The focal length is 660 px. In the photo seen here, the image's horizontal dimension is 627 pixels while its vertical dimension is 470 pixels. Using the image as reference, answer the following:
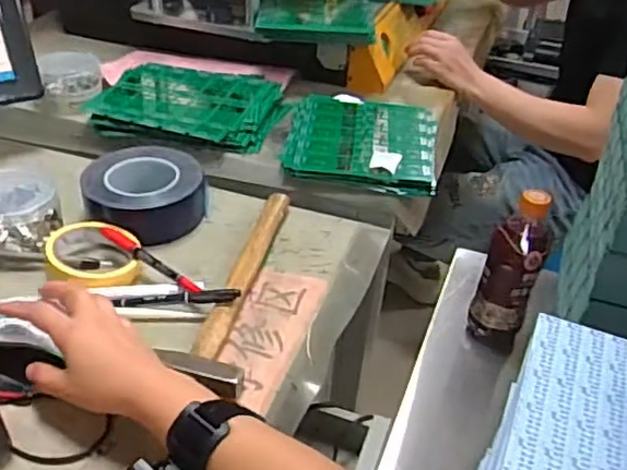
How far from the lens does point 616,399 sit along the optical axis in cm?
46.2

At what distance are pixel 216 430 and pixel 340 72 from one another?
78.3 centimetres

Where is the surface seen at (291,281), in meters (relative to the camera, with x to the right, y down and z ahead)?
(-0.023, 0.048, 0.667)

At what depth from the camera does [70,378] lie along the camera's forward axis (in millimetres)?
474

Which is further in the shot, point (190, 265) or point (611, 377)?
point (190, 265)

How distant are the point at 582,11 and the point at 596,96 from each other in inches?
9.66

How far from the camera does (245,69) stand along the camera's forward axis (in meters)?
1.095

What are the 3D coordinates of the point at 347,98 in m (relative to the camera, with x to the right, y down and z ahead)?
(0.052, -0.208, 1.011)

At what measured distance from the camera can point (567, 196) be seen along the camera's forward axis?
120.8 centimetres

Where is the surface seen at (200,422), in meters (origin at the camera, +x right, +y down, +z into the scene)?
(-0.073, 0.122, 0.419)

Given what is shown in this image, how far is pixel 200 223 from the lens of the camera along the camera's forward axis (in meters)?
0.746

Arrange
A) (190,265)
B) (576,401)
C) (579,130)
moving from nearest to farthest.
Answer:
(576,401) → (190,265) → (579,130)

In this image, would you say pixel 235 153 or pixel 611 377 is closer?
pixel 611 377

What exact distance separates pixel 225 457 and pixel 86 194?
0.395m

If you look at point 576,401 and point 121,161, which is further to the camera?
point 121,161

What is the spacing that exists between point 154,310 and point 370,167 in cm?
34.7

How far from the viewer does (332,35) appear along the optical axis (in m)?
1.032

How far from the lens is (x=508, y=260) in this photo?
2.379 ft

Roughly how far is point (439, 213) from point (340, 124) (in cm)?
44.3

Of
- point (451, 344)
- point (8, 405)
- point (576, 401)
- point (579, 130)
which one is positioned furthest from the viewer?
point (579, 130)

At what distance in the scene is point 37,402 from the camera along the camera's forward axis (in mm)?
514

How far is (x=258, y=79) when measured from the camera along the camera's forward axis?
1.038m

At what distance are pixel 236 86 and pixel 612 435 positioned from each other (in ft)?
2.427
